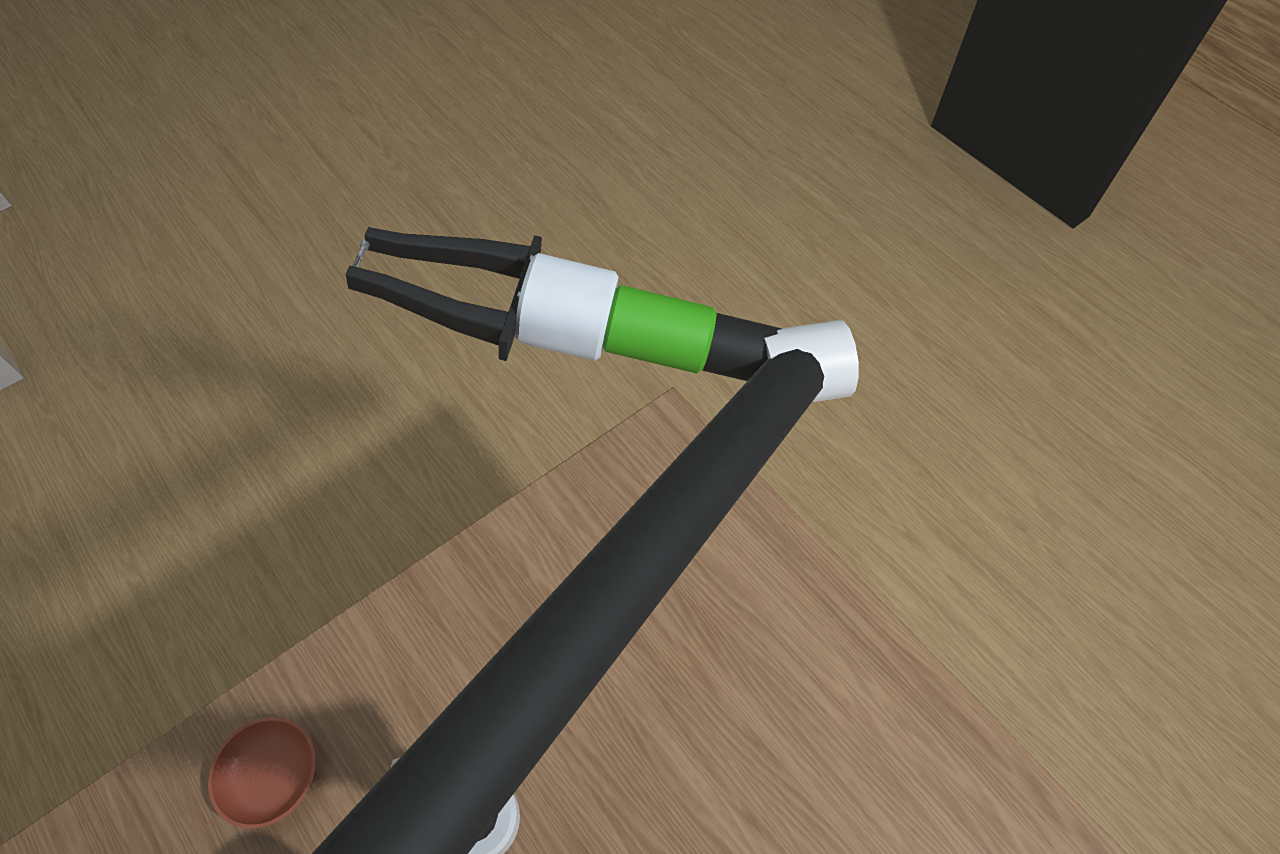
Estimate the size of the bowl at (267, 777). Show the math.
Physical size: about 8.7 cm
Endpoints: (225, 742), (298, 803)
Size in the image = sqrt((298 - 225)^2 + (803 - 742)^2) = 95 px
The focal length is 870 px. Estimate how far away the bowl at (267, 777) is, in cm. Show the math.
Depth = focal length * physical size / size in the image = 870 * 8.7 / 95 = 79.7 cm
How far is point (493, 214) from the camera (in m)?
2.130
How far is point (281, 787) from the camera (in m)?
0.778
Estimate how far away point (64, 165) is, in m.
2.201
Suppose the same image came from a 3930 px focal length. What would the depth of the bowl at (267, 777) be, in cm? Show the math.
Depth = focal length * physical size / size in the image = 3930 * 8.7 / 95 = 359.9 cm
